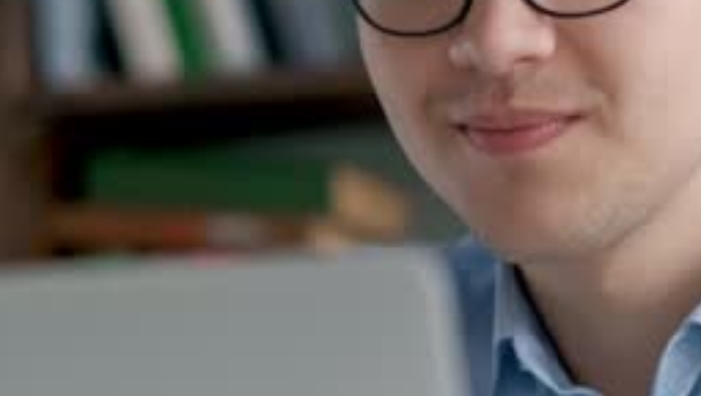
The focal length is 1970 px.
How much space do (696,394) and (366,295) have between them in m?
0.66

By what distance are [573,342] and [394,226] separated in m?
1.07

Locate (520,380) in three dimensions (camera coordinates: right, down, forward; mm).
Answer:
(114, 123, 1334)

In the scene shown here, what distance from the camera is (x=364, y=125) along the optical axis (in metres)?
2.43

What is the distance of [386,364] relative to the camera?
2.04ft

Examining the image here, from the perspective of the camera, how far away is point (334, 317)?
0.62 m

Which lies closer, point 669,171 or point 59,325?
point 59,325

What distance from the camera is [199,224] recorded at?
2189mm

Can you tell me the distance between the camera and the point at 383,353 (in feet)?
2.04

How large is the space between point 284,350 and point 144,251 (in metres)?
1.58

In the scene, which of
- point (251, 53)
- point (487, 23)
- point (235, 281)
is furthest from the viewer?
point (251, 53)

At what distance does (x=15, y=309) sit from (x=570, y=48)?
636 mm

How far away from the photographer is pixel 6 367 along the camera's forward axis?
64cm

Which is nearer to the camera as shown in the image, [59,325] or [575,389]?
[59,325]

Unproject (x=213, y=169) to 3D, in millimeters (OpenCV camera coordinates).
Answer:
(-154, -32, 2208)

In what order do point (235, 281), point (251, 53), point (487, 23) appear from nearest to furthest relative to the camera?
point (235, 281) → point (487, 23) → point (251, 53)

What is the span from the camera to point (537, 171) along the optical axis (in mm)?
1217

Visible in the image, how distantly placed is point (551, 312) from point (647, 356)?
73 mm

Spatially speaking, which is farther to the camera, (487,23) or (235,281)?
(487,23)

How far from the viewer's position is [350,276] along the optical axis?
2.02 feet

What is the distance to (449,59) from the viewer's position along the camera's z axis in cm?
123

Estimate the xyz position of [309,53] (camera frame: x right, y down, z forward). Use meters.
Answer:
(-0.05, -0.16, 2.16)

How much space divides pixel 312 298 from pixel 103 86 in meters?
1.56
